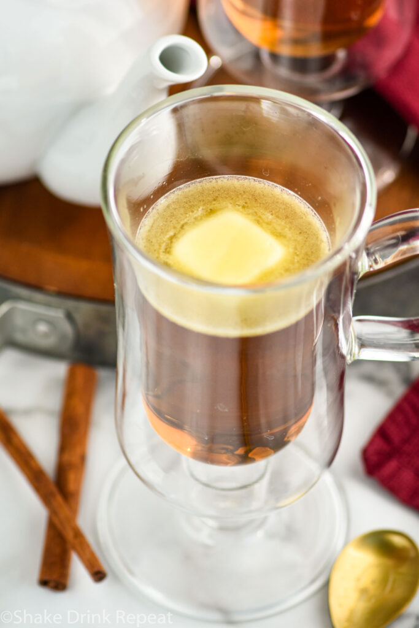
Which one is more in the foreground, the amber drink at pixel [241, 349] or the cinnamon stick at pixel [69, 469]? Format: JSON -> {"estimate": "amber drink"}
Would the frothy foam layer at pixel [232, 256] be farther from the viewpoint than the glass mug base at pixel [218, 553]? Format: JSON -> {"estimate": false}
Compute the norm of the vector from the frothy foam layer at pixel [232, 256] to the amber drink at pixel [241, 349]. (in mm) Format: JSON -> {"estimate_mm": 26}
Camera-wise, the surface at [388, 150] or the surface at [208, 214], which is closer? Format: JSON -> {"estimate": "surface at [208, 214]"}
From where this photo was taken, how far away is the pat of butter at pixel [227, 250]? (in mm) Format: JSON -> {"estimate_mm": 325}
how far away is the glass mug rim at pixel [252, 94] from the camera in this shot
(in mm) Format: JSON -> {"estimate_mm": 330}
